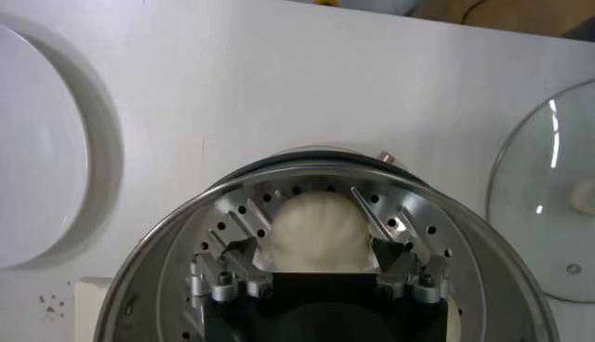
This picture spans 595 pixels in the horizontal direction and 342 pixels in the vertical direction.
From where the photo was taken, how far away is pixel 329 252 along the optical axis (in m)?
0.212

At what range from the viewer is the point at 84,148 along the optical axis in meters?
0.368

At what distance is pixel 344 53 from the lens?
1.213ft

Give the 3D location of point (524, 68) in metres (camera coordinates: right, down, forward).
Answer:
(0.272, -0.126, 0.366)

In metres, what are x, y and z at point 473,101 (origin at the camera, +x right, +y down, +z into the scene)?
(0.213, -0.087, 0.374)

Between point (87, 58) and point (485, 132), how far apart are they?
1.664ft

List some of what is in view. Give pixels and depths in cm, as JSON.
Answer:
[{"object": "baozi", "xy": [316, 229], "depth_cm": 21.4}]

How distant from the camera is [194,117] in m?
0.386

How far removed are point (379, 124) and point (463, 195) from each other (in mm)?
143

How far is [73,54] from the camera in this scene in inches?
14.89

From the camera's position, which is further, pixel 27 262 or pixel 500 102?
pixel 27 262

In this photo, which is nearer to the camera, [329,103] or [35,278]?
[329,103]

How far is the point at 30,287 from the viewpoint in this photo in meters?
0.433

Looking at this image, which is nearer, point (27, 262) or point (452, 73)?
point (452, 73)

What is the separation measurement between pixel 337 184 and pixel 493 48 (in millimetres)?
284

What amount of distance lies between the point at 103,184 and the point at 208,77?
0.203 m

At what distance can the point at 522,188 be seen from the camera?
0.385 metres

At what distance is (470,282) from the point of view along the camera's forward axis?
0.829 feet
